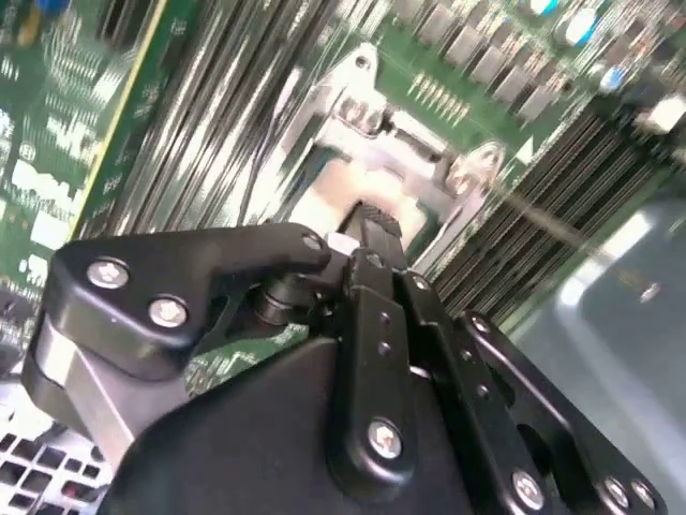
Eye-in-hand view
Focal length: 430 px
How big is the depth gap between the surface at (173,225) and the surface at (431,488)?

94 millimetres, approximately.

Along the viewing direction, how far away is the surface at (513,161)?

Somewhere near 155 millimetres.

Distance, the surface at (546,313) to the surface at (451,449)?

Around 124 millimetres, point to point.

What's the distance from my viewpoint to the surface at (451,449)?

I'd say 79 millimetres.

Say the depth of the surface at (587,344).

Maybe 160 millimetres.

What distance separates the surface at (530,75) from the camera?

It's roughly 139 millimetres from the lens.

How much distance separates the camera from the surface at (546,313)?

Maybe 183 millimetres.

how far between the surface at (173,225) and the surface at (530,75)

My estimate is 138 millimetres.

